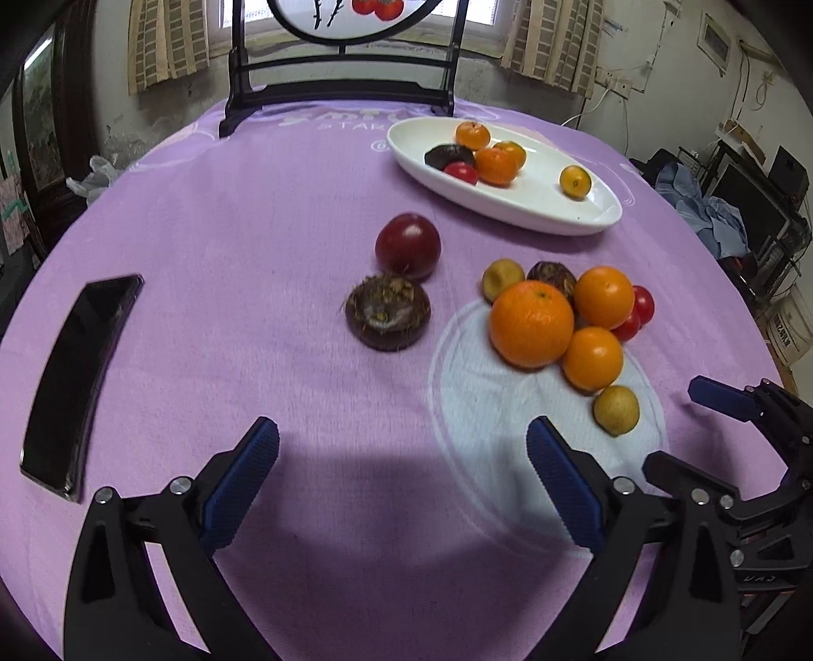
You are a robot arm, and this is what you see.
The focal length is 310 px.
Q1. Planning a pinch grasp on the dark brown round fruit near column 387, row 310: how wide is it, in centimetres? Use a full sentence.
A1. Edge to edge, the dark brown round fruit near column 387, row 310 spans 4.1 cm.

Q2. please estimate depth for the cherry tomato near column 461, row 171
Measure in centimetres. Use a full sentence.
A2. The cherry tomato near column 461, row 171 sits 22.7 cm from the camera.

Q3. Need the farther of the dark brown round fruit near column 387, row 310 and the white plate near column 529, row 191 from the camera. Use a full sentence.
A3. Depth comparison of the dark brown round fruit near column 387, row 310 and the white plate near column 529, row 191: the farther is the white plate.

